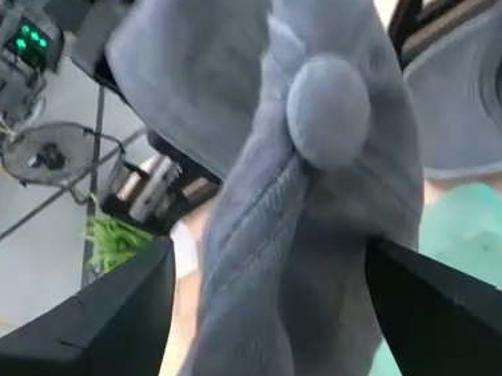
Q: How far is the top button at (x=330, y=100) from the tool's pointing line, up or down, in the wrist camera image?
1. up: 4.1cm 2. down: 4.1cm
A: 1. up: 4.1cm
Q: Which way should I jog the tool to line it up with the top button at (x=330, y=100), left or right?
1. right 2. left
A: 1. right
